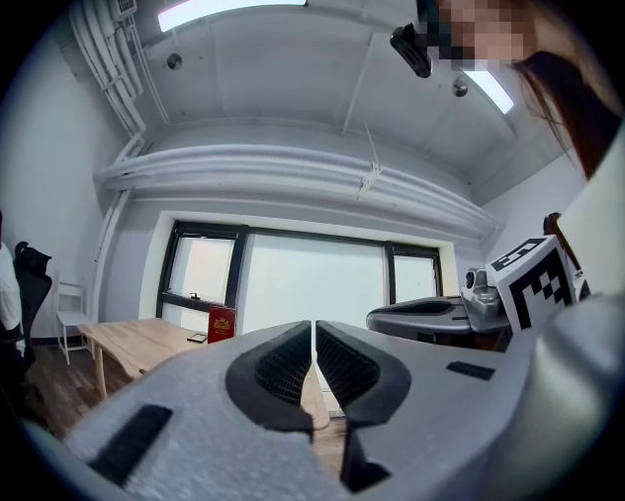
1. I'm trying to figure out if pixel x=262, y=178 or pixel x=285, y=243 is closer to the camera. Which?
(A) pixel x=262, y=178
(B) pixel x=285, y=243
(A) pixel x=262, y=178
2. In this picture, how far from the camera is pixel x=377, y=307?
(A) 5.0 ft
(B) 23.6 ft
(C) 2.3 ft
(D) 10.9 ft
(A) 5.0 ft
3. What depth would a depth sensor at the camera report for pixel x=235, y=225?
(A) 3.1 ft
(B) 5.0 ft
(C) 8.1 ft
(B) 5.0 ft
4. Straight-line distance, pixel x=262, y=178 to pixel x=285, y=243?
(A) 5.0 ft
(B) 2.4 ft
(B) 2.4 ft
